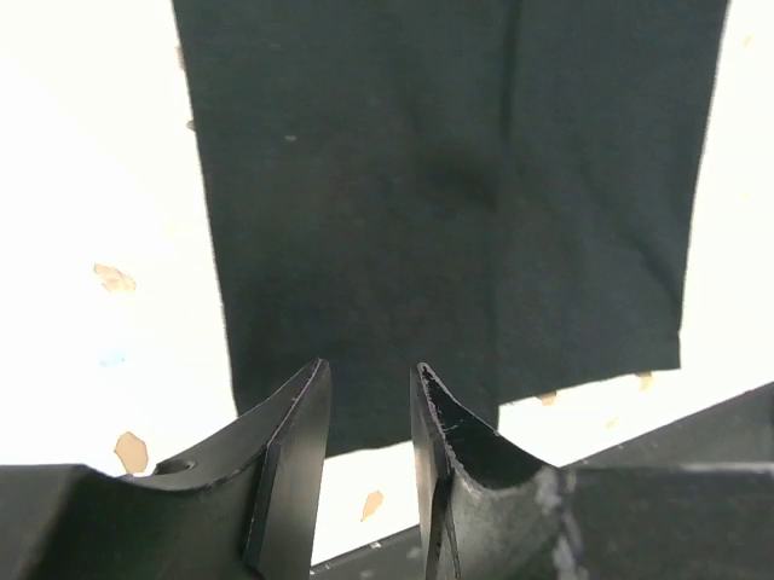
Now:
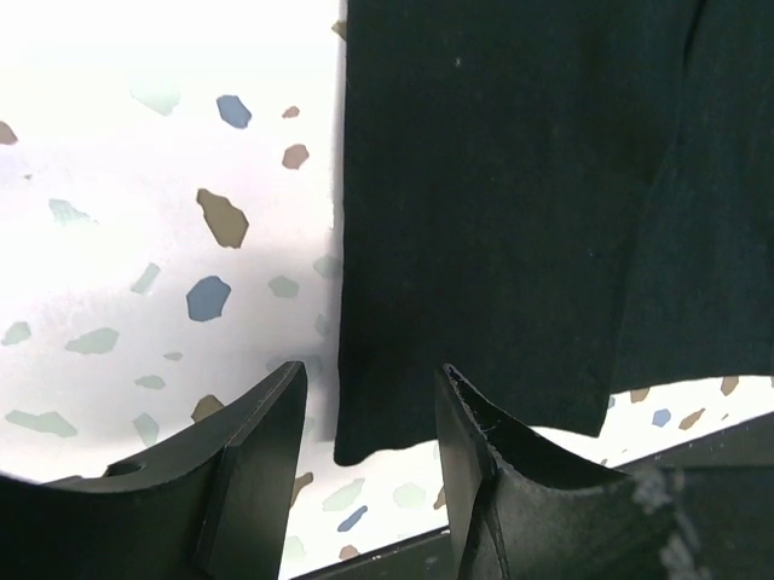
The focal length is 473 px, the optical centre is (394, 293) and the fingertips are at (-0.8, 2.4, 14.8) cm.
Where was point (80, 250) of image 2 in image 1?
out of view
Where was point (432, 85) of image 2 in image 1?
[272, 159]
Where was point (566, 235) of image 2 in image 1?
[428, 264]
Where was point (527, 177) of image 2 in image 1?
[379, 220]
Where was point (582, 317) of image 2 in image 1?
[463, 334]
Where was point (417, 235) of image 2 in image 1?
[285, 279]
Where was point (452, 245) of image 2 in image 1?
[321, 284]
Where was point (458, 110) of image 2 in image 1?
[301, 175]
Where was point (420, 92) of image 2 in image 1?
[262, 166]
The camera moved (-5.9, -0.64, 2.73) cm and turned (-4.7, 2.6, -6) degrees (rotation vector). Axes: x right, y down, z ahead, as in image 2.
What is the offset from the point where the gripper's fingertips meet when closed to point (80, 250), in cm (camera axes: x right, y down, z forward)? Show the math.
Match in image 1: out of view, so can't triangulate
Depth ≈ 13.0 cm
Right of the camera ≈ -8.8 cm
Down from the camera ≈ -1.2 cm
Offset = (right, down, depth) − fingertips = (-8.8, -1.2, 13.0) − (-0.8, 2.4, 14.8) = (-8.0, -3.6, -1.8) cm
Between the fingers? no
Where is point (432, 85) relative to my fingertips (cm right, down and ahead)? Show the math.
Match in image 1: (272, 159)
Lens distortion: small
Without the rotation = (272, 159) rotated by (4.7, -2.6, 6) degrees = (262, 100)
Disparity in x = 262 − 432 = -170 px
Pixels from centre = 262 − 394 = -132 px
Depth = (focal length × move right − pixels from centre × move ahead) / disparity = (473 × (-5.9) − (-132) × 2.73) / (-170) = (-2790.7 − (-360.36)) / (-170) = -2430.34 / (-170) = 14.3 cm
Right of the camera = (x − centre x) × depth / focal length = (432 − 394) × 14.3 / 473 = 1.1 cm
Down from the camera = (y − centre y) × depth / focal length = (85 − 293) × 14.3 / 473 = -6.3 cm
Offset = (right, down, depth) − fingertips = (1.1, -6.3, 14.3) − (-0.8, 2.4, 14.8) = (1.9, -8.7, -0.5) cm
Between the fingers? no
